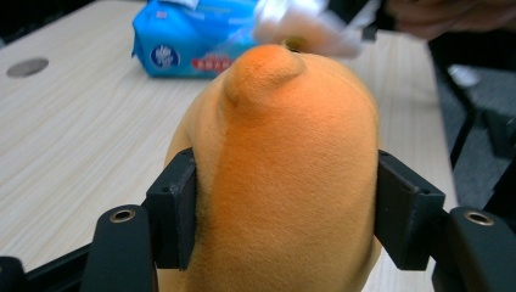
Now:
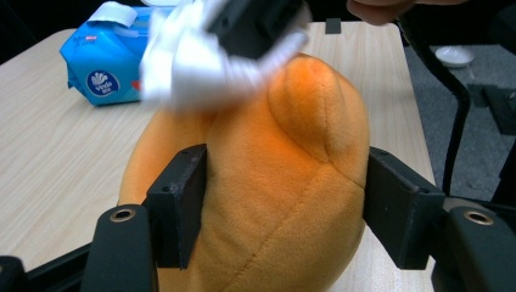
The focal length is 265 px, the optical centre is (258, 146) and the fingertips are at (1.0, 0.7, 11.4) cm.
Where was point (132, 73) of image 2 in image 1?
[194, 51]
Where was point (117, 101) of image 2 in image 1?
[173, 74]
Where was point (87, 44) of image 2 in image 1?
[157, 19]
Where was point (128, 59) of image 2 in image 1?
[193, 37]
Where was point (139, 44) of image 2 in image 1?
[205, 25]
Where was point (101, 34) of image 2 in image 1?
[170, 12]
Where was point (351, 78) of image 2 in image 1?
[382, 84]
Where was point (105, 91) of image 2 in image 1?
[165, 65]
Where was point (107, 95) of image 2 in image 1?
[167, 68]
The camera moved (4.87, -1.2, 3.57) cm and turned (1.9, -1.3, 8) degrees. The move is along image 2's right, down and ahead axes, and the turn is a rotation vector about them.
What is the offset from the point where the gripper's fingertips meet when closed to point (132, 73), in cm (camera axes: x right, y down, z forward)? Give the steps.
Same point in image 1: (194, 51)
Lens distortion: small
Without the rotation = (194, 51) rotated by (-1.9, 1.3, -8) degrees = (189, 70)
Shift in x = 189 − 132 = 57 px
Pixels from centre = 189 − 258 = -69 px
Depth = (focal length × move right − pixels from centre × move ahead) ÷ shift = (265 × 4.87 − (-69) × 3.57) ÷ 57 = (1290.55 − (-246.33)) ÷ 57 = 1536.88 ÷ 57 = 27.0 cm
Right of the camera = (x − centre x) × depth ÷ focal length = (132 − 258) × 27.0 ÷ 265 = -12.8 cm
Down from the camera = (y − centre y) × depth ÷ focal length = (73 − 146) × 27.0 ÷ 265 = -7.4 cm
From the fingertips = (right, down, depth) − fingertips = (-12.8, -7.4, 27.0) − (1.0, 0.7, 11.4) = (-13.8, -8.1, 15.6) cm
Between the fingers? no
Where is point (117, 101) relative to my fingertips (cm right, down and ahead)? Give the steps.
Same point in image 1: (173, 74)
Lens distortion: small
Without the rotation = (173, 74) rotated by (-1.9, 1.3, -8) degrees = (172, 96)
Shift in x = 172 − 117 = 55 px
Pixels from centre = 172 − 258 = -86 px
Depth = (focal length × move right − pixels from centre × move ahead) ÷ shift = (265 × 4.87 − (-86) × 3.57) ÷ 55 = (1290.55 − (-307.02)) ÷ 55 = 1597.57 ÷ 55 = 29.0 cm
Right of the camera = (x − centre x) × depth ÷ focal length = (117 − 258) × 29.0 ÷ 265 = -15.4 cm
Down from the camera = (y − centre y) × depth ÷ focal length = (101 − 146) × 29.0 ÷ 265 = -4.9 cm
From the fingertips = (right, down, depth) − fingertips = (-15.4, -4.9, 29.0) − (1.0, 0.7, 11.4) = (-16.4, -5.6, 17.6) cm
Between the fingers? no
